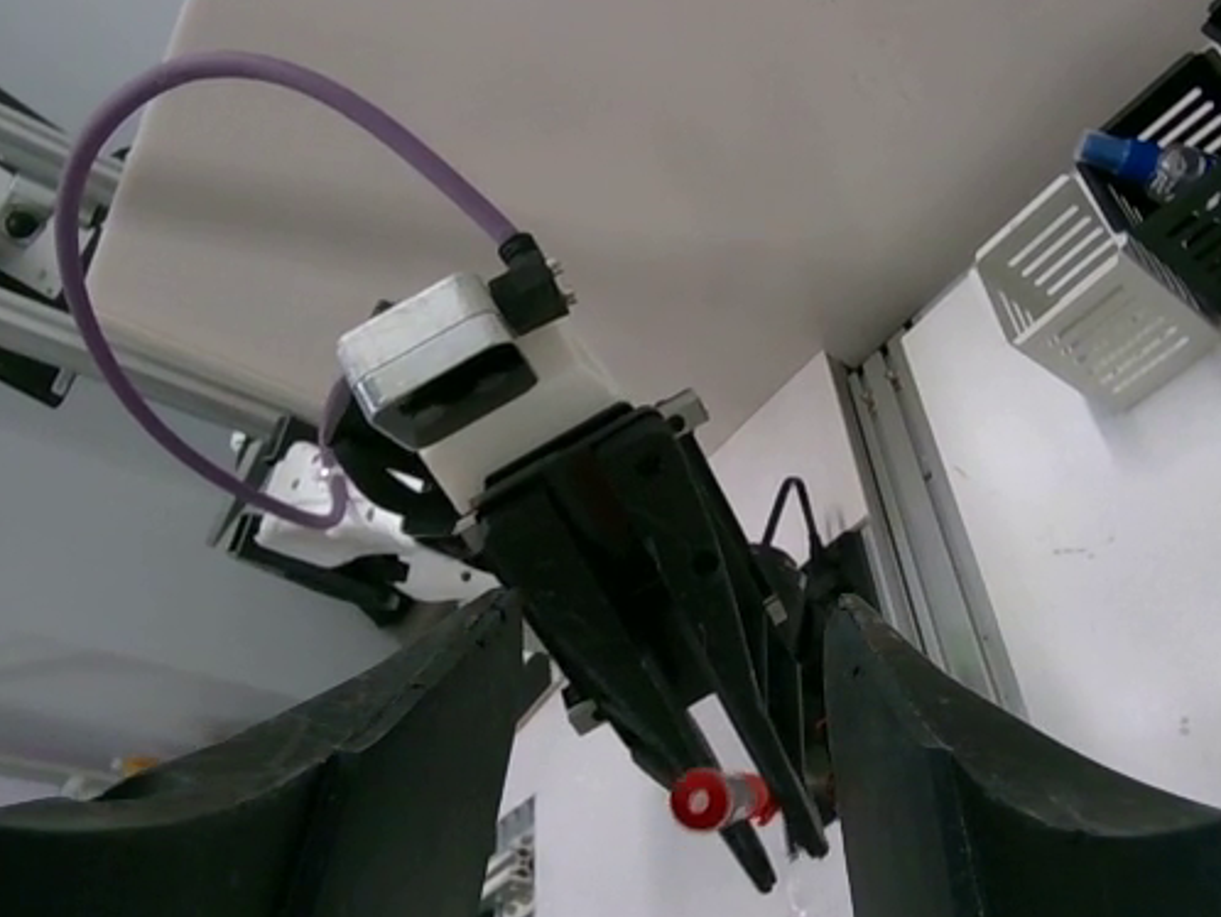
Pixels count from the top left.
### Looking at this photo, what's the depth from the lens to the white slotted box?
51.1cm.

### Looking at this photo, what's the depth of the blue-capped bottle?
51.3cm.

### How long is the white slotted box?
12.9cm.

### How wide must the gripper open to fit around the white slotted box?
7.8cm.

